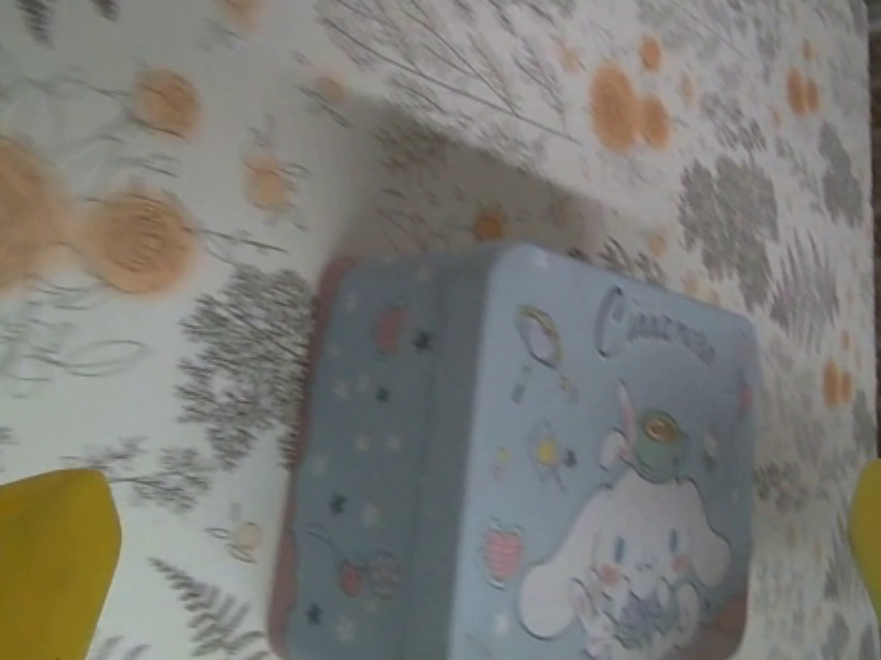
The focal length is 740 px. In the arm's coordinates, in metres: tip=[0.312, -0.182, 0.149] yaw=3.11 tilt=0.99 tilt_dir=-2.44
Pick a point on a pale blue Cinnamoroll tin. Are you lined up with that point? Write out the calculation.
Pale blue Cinnamoroll tin: at (524, 493)
Spot straight below the gripper: (73, 423)
Gap right in the image ≈ 0.083 m
Gap up in the image ≈ -0.020 m
Image right, in the arm's axes = (cos(yaw), sin(yaw)) = (cos(3.11), sin(3.11)) = (-1.000, 0.032)
Image up, in the arm's axes = (-sin(yaw), cos(yaw)) = (-0.032, -1.000)
Move = gap right × image right + gap up × image up = 0.083 × (-1.000, 0.032) + (-0.020) × (-0.032, -1.000) = (-0.082, 0.023) m
Goal = tip + move = (0.312, -0.182) + (-0.082, 0.023) = (0.230, -0.159) m
Distance to move = √((-0.082)² + 0.023²) = 0.085 m
Lined up (within 0.02 m)? 0.085 ≥ 0.02, so no
